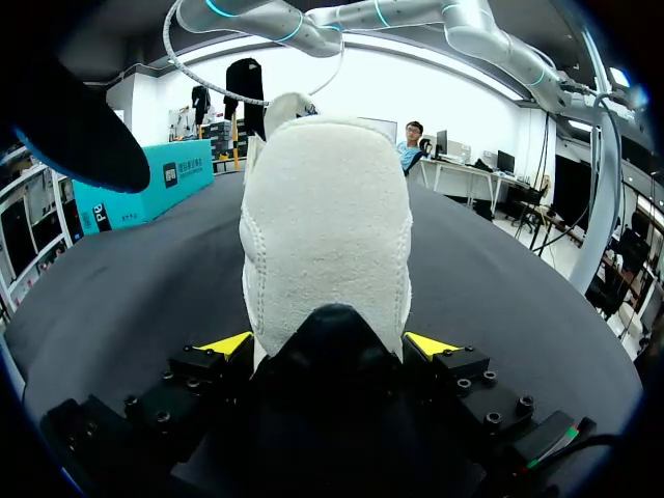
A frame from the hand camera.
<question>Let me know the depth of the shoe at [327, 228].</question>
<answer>68 millimeters</answer>
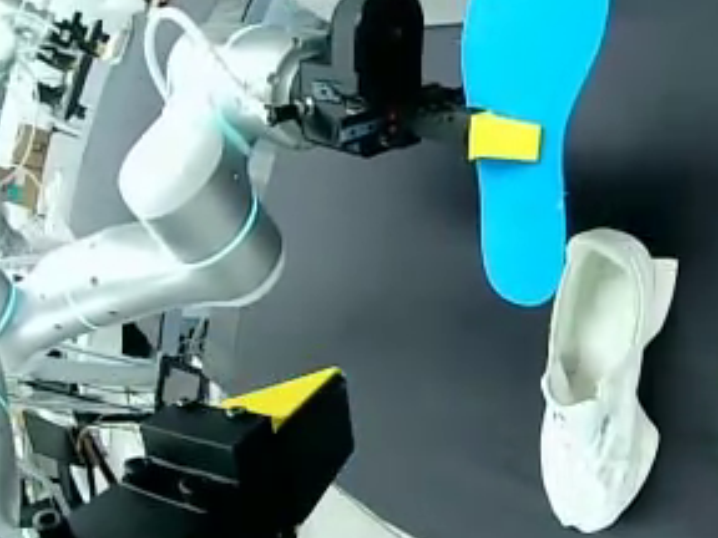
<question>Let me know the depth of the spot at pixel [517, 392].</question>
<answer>536 millimeters</answer>
